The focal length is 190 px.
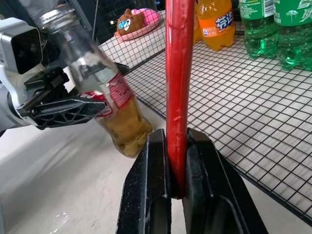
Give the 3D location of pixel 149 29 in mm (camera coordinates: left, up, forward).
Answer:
(11, 289, 623)

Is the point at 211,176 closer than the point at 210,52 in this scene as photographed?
Yes

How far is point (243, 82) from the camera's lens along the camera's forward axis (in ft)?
0.90

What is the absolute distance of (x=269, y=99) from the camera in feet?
0.76

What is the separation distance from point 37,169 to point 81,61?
0.22 metres

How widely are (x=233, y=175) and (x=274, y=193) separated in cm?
12.3

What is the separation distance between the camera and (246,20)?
26.3 centimetres

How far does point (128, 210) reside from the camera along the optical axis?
0.06m

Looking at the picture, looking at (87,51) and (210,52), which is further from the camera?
(210,52)

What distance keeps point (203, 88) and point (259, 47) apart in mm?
99

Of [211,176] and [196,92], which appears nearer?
[211,176]

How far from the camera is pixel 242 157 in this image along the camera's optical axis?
0.19 metres

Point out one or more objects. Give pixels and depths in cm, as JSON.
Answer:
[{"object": "red bottle opener", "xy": [177, 83], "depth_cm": 6.4}]

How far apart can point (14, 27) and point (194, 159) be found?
22.4 centimetres

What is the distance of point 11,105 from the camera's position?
0.23 meters

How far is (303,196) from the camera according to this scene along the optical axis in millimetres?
145

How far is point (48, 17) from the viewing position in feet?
0.54

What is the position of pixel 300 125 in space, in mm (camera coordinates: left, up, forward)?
(-148, -8, 191)
